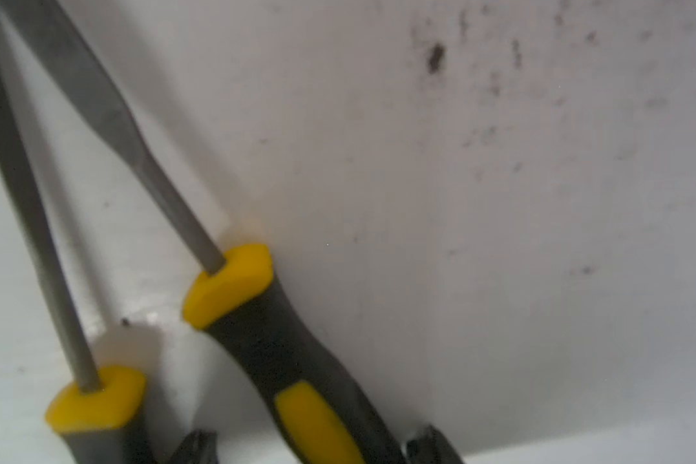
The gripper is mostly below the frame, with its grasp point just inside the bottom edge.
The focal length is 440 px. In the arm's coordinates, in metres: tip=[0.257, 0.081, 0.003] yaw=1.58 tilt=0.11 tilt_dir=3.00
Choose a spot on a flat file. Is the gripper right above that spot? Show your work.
Flat file: pixel (299, 391)
Where the gripper would land: (305, 453)
Error right in the image ≈ -0.002 m
Error up in the image ≈ 0.022 m
Image right, in the arm's axes = (cos(yaw), sin(yaw)) = (cos(1.58), sin(1.58)) = (-0.009, 1.000)
Image up, in the arm's axes = (-sin(yaw), cos(yaw)) = (-1.000, -0.009)
Move = error right × image right + error up × image up = -0.002 × (-0.009, 1.000) + 0.022 × (-1.000, -0.009) = (-0.022, -0.002) m
Goal = tip + move = (0.257, 0.081) + (-0.022, -0.002) = (0.235, 0.079) m
Distance to move = √((-0.022)² + (-0.002)²) = 0.022 m
Lined up (within 0.02 m)? 0.022 ≥ 0.02, so no
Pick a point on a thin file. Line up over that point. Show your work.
Thin file: pixel (98, 424)
Where the gripper would land: (305, 453)
Error right in the image ≈ -0.038 m
Error up in the image ≈ 0.017 m
Image right, in the arm's axes = (cos(yaw), sin(yaw)) = (cos(1.58), sin(1.58)) = (-0.009, 1.000)
Image up, in the arm's axes = (-sin(yaw), cos(yaw)) = (-1.000, -0.009)
Move = error right × image right + error up × image up = -0.038 × (-0.009, 1.000) + 0.017 × (-1.000, -0.009) = (-0.017, -0.038) m
Goal = tip + move = (0.257, 0.081) + (-0.017, -0.038) = (0.240, 0.043) m
Distance to move = √((-0.017)² + (-0.038)²) = 0.042 m
Lined up to begin with (within 0.02 m)? 0.042 ≥ 0.02, so no
